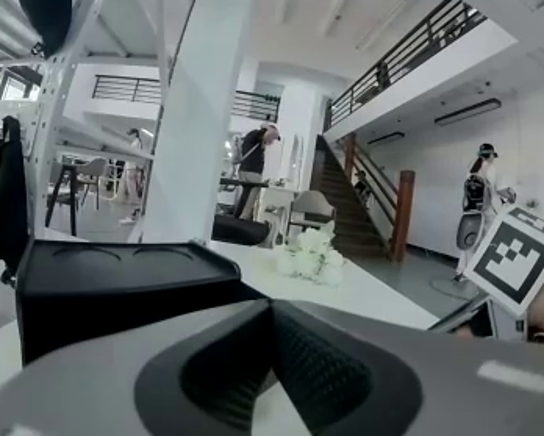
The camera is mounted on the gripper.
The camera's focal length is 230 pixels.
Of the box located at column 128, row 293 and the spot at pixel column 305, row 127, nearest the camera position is the box located at column 128, row 293.
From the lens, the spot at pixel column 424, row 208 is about 13.2 feet away.
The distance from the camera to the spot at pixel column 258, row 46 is 16.4 feet.
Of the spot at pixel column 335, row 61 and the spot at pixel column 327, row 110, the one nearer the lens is the spot at pixel column 335, row 61.
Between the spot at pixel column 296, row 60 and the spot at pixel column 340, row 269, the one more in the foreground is the spot at pixel column 340, row 269.
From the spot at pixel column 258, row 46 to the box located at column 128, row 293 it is 21.4 feet.
